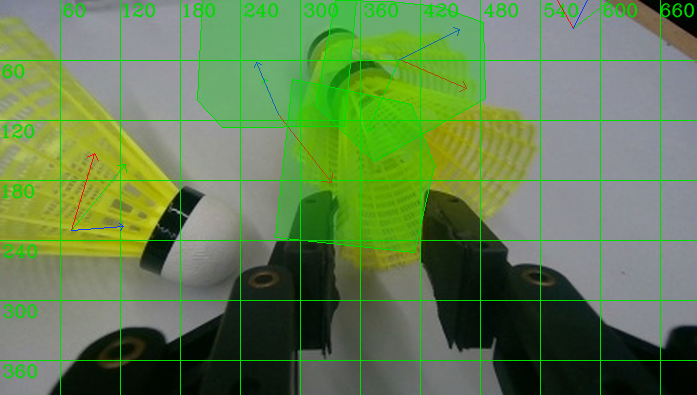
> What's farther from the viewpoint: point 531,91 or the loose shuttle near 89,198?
Of point 531,91 and the loose shuttle near 89,198, the more distant from the viewpoint is point 531,91.
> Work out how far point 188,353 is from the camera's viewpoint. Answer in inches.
From the lens, point 188,353 is about 2.3 inches away.
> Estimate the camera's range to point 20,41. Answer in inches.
From where the picture was taken, point 20,41 is about 3.4 inches away.
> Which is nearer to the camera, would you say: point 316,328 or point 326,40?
For point 316,328 versus point 326,40, closer to the camera is point 316,328.
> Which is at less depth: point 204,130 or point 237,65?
Checking point 204,130 against point 237,65, the one with less depth is point 204,130.
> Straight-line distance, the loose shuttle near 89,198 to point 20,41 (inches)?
The distance of the loose shuttle near 89,198 from point 20,41 is about 1.6 inches.
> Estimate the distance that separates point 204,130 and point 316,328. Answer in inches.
Going straight from point 204,130 to point 316,328 covers 4.1 inches.
